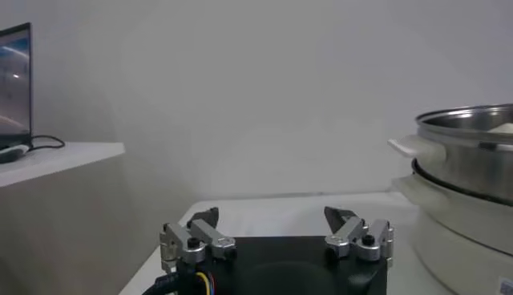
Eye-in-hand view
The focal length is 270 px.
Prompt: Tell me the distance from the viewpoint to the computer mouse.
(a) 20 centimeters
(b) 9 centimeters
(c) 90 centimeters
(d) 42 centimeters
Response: d

